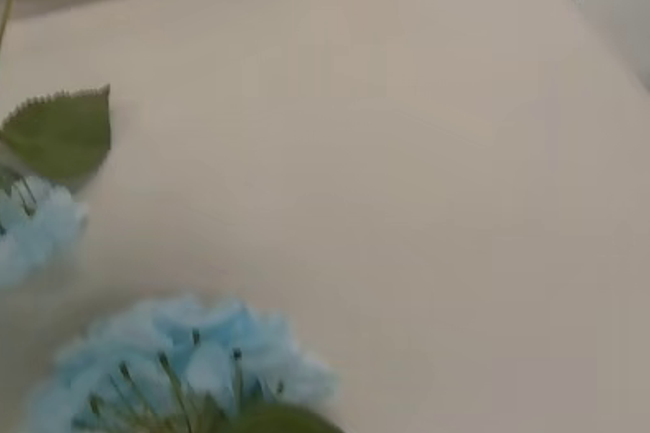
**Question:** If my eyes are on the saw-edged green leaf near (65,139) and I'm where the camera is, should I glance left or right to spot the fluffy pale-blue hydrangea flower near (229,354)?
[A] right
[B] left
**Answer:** [A]

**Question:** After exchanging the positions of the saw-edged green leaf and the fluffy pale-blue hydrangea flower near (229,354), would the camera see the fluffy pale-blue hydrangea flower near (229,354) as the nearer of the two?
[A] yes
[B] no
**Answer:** [B]

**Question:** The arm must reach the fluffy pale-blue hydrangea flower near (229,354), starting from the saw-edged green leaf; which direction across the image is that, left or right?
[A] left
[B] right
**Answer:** [B]

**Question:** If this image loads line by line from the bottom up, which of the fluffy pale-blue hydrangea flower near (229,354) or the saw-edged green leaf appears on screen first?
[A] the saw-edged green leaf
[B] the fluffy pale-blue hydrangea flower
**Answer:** [B]

